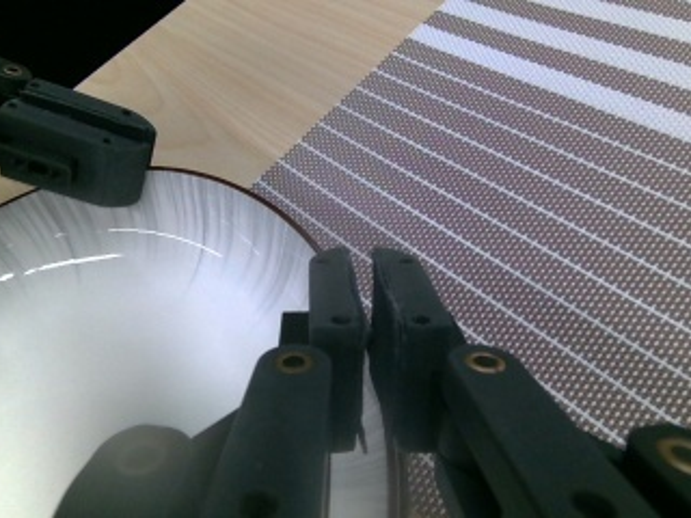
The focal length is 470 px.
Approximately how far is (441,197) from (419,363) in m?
0.112

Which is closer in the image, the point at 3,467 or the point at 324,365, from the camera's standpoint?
the point at 324,365

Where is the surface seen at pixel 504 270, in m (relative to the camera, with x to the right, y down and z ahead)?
(0.053, 0.004, 0.161)

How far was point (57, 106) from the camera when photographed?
5.47 inches

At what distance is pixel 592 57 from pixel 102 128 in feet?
0.626

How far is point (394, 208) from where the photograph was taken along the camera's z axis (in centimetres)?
18.2

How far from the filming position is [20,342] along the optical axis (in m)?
0.170

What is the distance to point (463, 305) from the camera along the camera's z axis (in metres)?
0.158

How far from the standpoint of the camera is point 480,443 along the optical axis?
0.198 feet

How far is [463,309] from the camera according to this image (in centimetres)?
15.7

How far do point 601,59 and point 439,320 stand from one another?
0.173 meters

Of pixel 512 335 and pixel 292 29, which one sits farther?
pixel 292 29

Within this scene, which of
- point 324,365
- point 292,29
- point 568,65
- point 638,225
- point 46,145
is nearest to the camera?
point 324,365

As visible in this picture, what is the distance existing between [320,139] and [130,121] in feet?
0.281

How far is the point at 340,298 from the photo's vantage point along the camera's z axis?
86mm

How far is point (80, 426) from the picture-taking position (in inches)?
6.56

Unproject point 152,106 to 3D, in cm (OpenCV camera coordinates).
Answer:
(-10.4, -8.2, 24.6)

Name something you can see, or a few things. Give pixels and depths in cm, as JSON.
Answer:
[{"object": "plate", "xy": [78, 357], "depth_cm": 17.3}]
